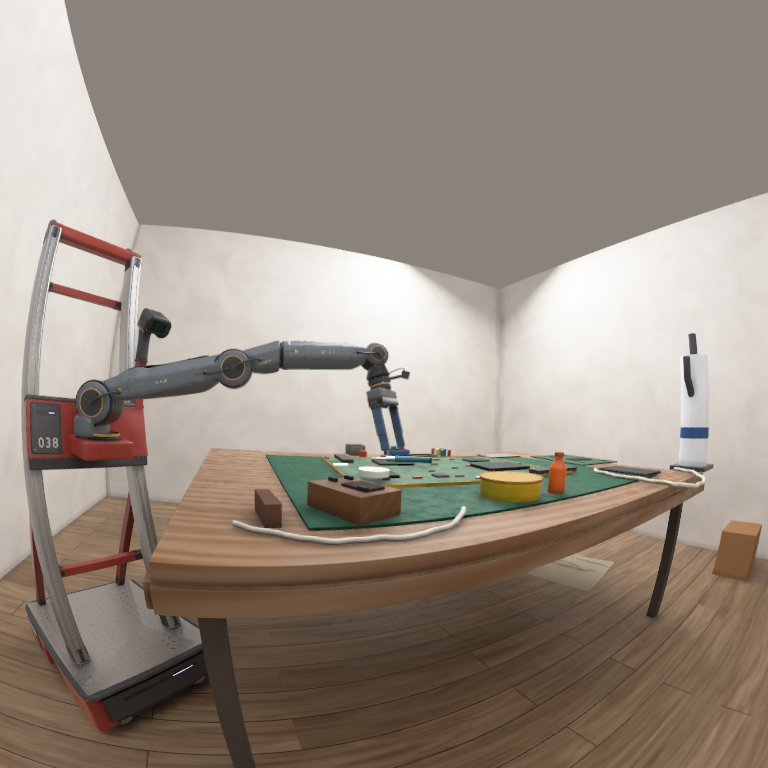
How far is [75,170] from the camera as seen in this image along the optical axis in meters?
1.329

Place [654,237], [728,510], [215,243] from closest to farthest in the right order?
[728,510] → [654,237] → [215,243]

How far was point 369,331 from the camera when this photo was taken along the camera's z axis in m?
3.731

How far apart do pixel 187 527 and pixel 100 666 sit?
2.281ft

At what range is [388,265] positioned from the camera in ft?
12.676

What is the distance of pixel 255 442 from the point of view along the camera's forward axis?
3.208 m

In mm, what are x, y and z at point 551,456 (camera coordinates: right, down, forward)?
(1029, 445, 2001)

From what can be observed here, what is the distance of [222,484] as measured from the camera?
3.068 ft

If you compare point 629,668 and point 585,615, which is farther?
point 585,615

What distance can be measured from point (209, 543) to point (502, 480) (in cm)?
74.6

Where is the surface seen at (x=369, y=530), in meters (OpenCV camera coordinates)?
(-0.029, 0.293, 0.674)

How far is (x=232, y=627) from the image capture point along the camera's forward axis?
1.202m

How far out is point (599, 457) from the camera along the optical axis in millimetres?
2914

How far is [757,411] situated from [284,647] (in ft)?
10.549

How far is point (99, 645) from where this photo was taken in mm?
635

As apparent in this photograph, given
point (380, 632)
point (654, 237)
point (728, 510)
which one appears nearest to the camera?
point (380, 632)

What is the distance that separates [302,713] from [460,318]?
4073 millimetres

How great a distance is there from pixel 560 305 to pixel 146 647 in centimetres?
420.6

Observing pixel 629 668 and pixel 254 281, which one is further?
pixel 254 281

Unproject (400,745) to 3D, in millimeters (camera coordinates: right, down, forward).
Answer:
(48, 1049, 656)

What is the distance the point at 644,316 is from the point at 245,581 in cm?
339.7

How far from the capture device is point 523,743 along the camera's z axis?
612mm
